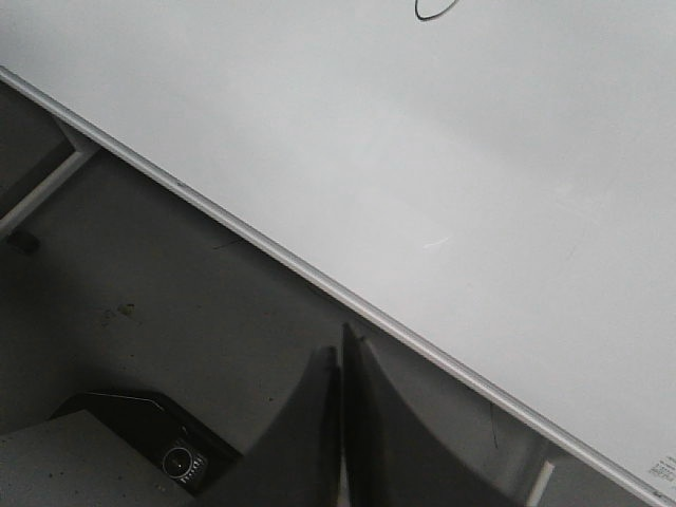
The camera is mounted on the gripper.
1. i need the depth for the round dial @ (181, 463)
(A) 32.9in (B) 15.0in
(A) 32.9in
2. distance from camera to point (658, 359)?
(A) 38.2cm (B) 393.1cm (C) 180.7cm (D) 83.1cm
(A) 38.2cm
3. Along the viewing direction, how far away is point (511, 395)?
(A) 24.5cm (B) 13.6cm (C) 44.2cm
(C) 44.2cm
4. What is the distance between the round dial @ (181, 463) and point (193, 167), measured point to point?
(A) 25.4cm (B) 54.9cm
(B) 54.9cm
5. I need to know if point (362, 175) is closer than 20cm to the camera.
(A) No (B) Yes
(A) No
